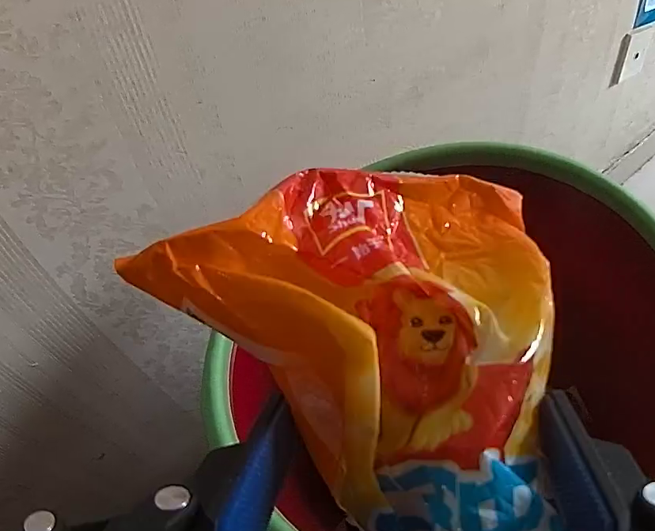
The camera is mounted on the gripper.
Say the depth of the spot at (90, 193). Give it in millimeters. 268 millimeters.
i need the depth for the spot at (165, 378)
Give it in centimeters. 41.0 centimeters.
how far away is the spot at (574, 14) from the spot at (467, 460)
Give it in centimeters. 51.8 centimeters.
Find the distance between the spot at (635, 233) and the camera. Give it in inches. 8.6 inches.
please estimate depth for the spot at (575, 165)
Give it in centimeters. 23.8 centimeters.
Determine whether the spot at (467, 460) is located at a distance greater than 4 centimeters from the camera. Yes.
